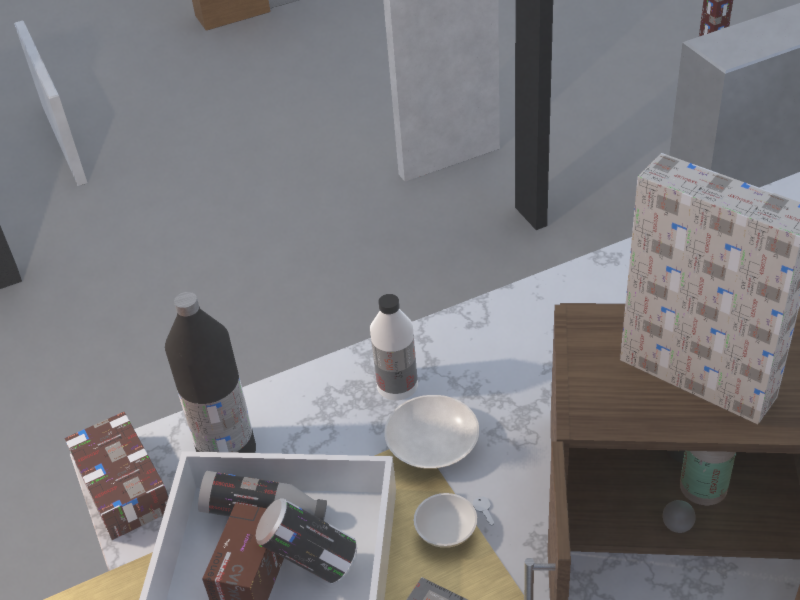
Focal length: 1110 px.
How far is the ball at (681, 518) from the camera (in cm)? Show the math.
True span: about 4.2 cm
Opposite edges: (665, 507), (692, 525)
Span in the image = sqrt((692 - 665)^2 + (525 - 507)^2) = 32 px
Distance from the camera = focal length * true span / span in the image = 1110 * 4.2 / 32 = 145.7 cm
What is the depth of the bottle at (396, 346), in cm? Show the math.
True span: about 6.2 cm
Opposite edges: (372, 349), (414, 344)
Span in the image = sqrt((414 - 372)^2 + (349 - 344)^2) = 42 px
Distance from the camera = focal length * true span / span in the image = 1110 * 6.2 / 42 = 163.9 cm
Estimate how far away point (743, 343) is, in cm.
127.3
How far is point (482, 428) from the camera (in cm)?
166.6
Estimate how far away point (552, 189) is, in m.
3.55
